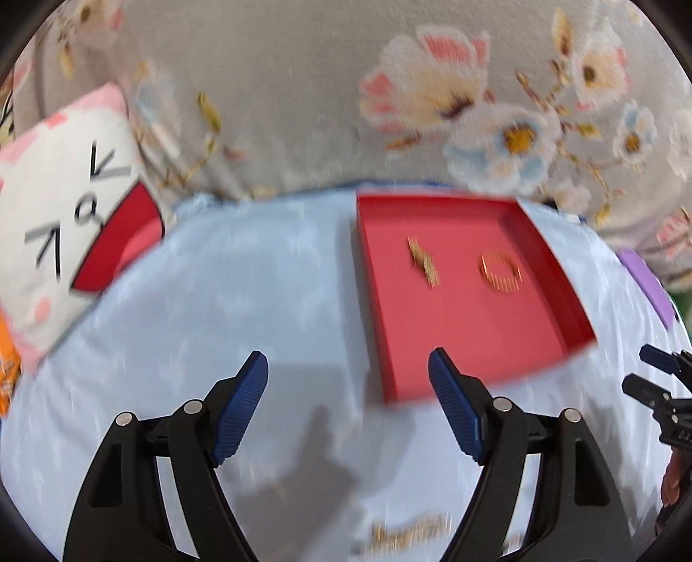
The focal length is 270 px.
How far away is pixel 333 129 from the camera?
33.7 centimetres

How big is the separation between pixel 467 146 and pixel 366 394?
0.38m

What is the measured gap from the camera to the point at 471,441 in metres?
0.06

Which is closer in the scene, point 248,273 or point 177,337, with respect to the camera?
point 177,337

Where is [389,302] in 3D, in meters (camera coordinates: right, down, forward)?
(0.045, 0.022, 0.273)

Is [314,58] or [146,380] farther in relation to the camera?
[314,58]

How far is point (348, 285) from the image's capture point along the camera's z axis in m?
0.30

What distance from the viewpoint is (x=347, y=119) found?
0.33 m

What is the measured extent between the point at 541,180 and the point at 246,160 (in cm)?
53.2

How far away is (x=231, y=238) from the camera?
1.084 ft

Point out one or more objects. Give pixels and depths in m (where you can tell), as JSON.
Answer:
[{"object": "gold bangle", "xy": [501, 273]}, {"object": "red tray", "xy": [575, 320]}, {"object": "floral grey blanket", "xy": [303, 87], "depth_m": 0.279}, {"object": "gold watch", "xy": [423, 262], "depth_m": 0.298}, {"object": "white cat-face cushion", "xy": [65, 208]}]

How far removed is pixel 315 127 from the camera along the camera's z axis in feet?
1.09

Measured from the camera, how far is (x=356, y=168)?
0.40 m

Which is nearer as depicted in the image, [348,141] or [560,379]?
[560,379]

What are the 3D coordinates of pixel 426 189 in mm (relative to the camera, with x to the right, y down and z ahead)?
(136, -154, 418)

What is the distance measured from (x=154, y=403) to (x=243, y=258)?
0.20 m

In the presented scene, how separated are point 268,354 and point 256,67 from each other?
347 mm

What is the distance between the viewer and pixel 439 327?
256mm
